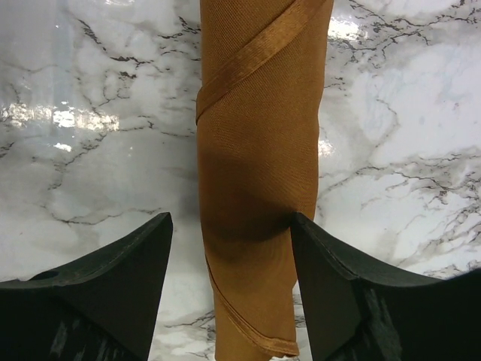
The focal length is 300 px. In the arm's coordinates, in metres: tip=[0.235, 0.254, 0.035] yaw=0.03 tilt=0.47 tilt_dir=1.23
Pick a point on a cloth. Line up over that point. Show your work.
Cloth: at (264, 45)
Spot straight below the gripper: (230, 221)
Gap right in the image ≈ 0.012 m
Gap up in the image ≈ 0.081 m
Image right, in the arm's axes = (cos(yaw), sin(yaw)) = (cos(0.03), sin(0.03)) = (1.000, 0.030)
Image up, in the arm's axes = (-sin(yaw), cos(yaw)) = (-0.030, 1.000)
Move = gap right * image right + gap up * image up = 0.012 * (1.000, 0.030) + 0.081 * (-0.030, 1.000) = (0.010, 0.081) m
Target = tip + move = (0.235, 0.254) + (0.010, 0.081) = (0.245, 0.335) m
Length of the move = sqrt(0.010^2 + 0.081^2) = 0.082 m
Lined up before the move (within 0.02 m)? 0.082 >= 0.02, so no
